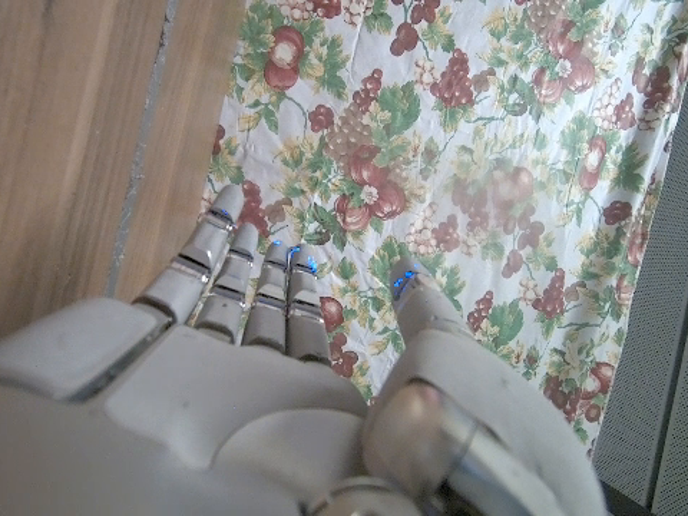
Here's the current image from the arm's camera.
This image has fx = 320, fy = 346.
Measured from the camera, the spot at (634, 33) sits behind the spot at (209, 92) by 0.26 m.
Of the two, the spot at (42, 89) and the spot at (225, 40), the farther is the spot at (225, 40).
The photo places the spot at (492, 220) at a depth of 0.63 m.
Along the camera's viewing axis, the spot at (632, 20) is 0.67 m out.
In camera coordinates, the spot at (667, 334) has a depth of 1.20 m.
